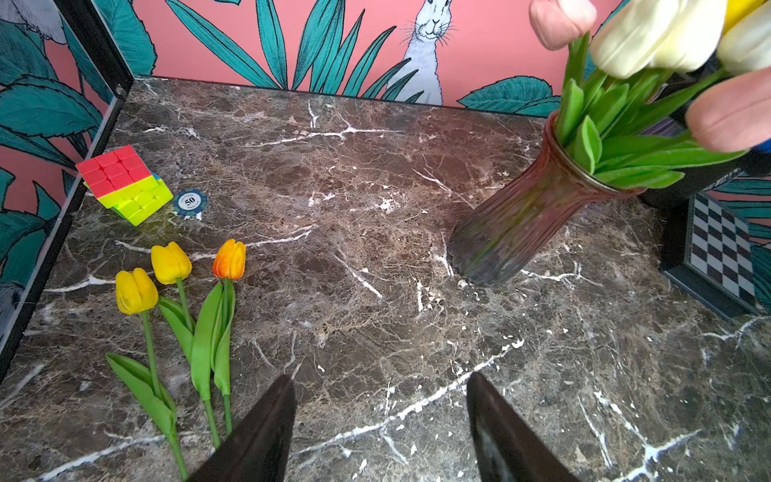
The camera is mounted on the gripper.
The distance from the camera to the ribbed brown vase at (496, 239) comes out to 32.4 cm.
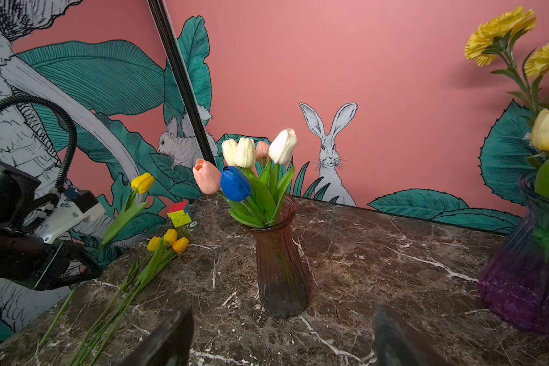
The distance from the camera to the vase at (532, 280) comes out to 31.2 cm.
